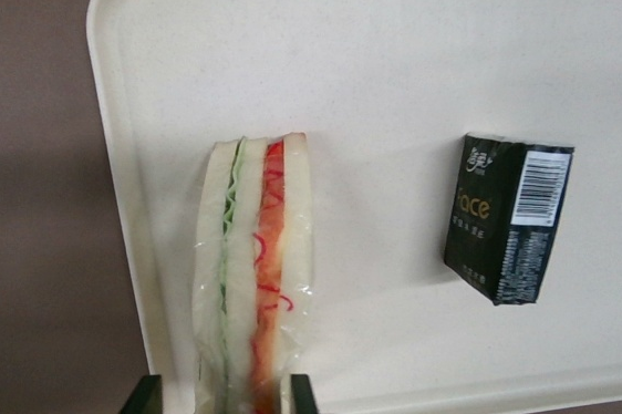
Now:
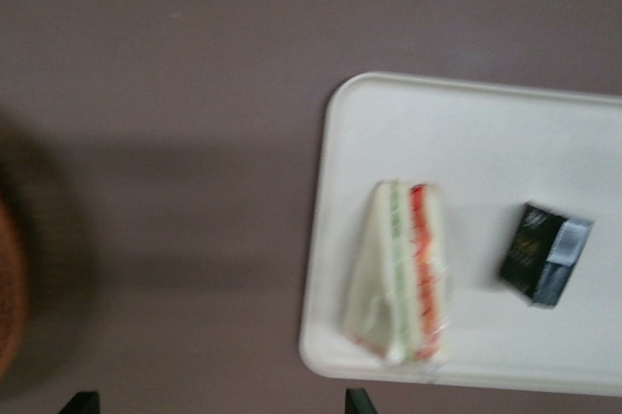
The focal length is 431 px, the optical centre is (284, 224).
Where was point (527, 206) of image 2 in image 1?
[467, 139]
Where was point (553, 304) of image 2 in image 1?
[534, 294]
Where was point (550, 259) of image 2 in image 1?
[517, 220]
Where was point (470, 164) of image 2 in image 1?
[362, 86]
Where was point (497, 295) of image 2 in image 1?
[448, 287]
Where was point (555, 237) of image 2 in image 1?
[518, 181]
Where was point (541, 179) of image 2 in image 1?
[482, 93]
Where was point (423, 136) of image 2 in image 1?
[272, 51]
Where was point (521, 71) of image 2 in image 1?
out of view
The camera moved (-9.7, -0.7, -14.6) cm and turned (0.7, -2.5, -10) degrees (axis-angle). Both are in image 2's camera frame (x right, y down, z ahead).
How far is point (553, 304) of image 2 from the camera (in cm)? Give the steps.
Match in image 1: (534, 294)
Lens distortion: small
Without the rotation = (534, 294) rotated by (-0.7, 2.5, 10) degrees = (543, 347)
Parallax in y = 347 - 304 = 43 px
Pixels from centre = 347 - 224 = 123 px
Depth = (focal length * move down - pixels from centre * move ahead) / parallax = (431 * (-0.7) - 123 * (-14.6)) / 43 = (-301.7 - (-1795.8)) / 43 = 1494.1 / 43 = 34.7 cm
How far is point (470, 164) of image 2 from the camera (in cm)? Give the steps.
Match in image 1: (362, 86)
Lens distortion: small
Without the rotation = (362, 86) rotated by (-0.7, 2.5, 10) degrees = (404, 108)
Parallax in x = 404 - 470 = -66 px
Pixels from centre = 404 - 284 = 120 px
Depth = (focal length * move right - pixels from centre * move ahead) / parallax = (431 * (-9.7) - 120 * (-14.6)) / (-66) = (-4180.7 - (-1752)) / (-66) = -2428.7 / (-66) = 36.8 cm
